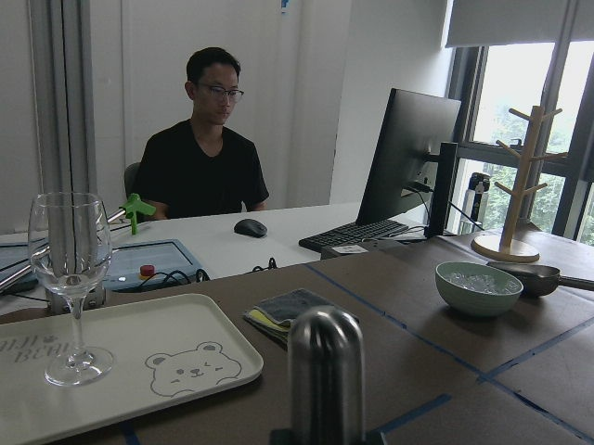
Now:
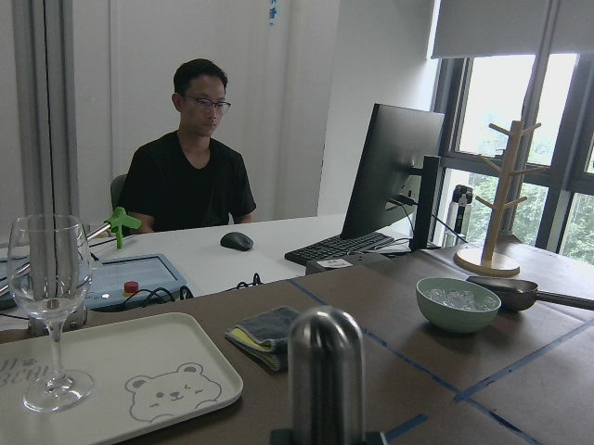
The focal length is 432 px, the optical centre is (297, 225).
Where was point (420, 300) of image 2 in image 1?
[440, 284]
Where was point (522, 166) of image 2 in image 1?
[542, 152]
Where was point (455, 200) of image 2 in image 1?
[471, 188]
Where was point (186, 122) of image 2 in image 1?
[199, 111]
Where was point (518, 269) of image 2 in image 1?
[537, 255]
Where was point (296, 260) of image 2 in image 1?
[310, 247]
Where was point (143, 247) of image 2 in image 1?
[157, 233]
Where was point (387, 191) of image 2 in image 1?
[403, 178]
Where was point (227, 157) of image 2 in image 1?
[240, 145]
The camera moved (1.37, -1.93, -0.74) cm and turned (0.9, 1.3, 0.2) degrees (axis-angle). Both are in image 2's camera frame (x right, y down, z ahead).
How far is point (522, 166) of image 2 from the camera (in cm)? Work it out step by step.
In image 1: (542, 152)
Lens distortion: small
Without the rotation = (542, 152) rotated by (-0.9, -1.3, -0.2) degrees = (528, 159)
Parallax in y = 159 - 166 = -7 px, too small to triangulate
Depth by eye ≈ 119.1 cm
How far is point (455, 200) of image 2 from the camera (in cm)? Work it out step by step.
In image 1: (471, 188)
Lens distortion: small
Without the rotation = (471, 188) rotated by (-0.9, -1.3, -0.2) degrees = (459, 195)
Parallax in y = 195 - 200 = -5 px, too small to triangulate
Depth by eye ≈ 137.4 cm
